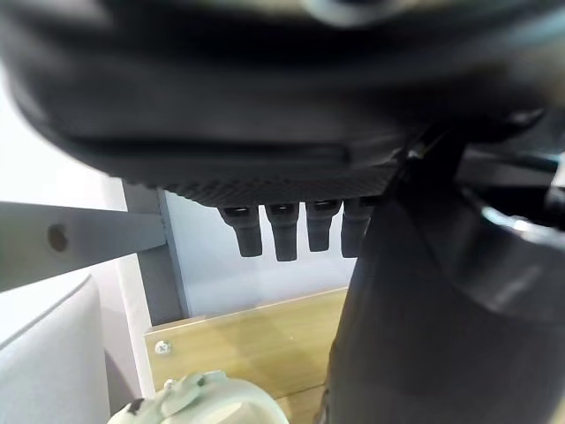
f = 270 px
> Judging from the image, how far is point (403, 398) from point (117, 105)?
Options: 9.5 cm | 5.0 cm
9.5 cm
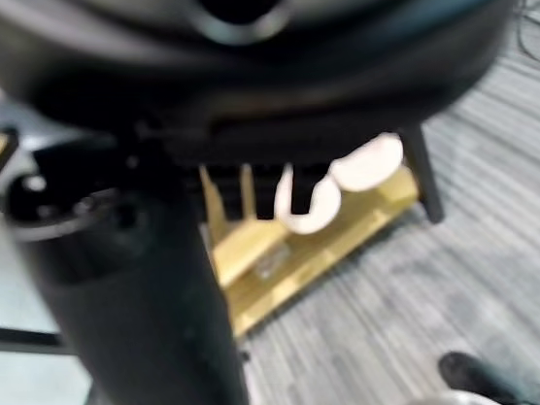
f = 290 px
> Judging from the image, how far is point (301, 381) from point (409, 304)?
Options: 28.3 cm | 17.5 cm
28.3 cm
